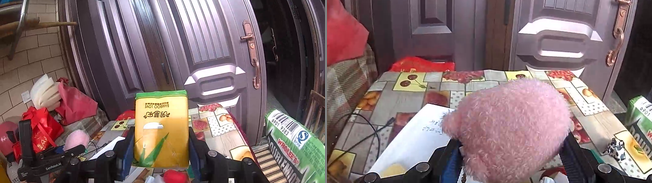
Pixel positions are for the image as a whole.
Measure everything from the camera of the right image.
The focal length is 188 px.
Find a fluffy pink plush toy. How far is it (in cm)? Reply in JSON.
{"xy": [509, 131], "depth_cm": 9.2}
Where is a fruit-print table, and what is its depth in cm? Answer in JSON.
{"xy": [594, 106], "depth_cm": 61.2}
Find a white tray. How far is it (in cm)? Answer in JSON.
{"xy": [414, 149], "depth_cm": 37.3}
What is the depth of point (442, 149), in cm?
8.9
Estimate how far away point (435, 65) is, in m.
0.90
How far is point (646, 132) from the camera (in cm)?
63.6
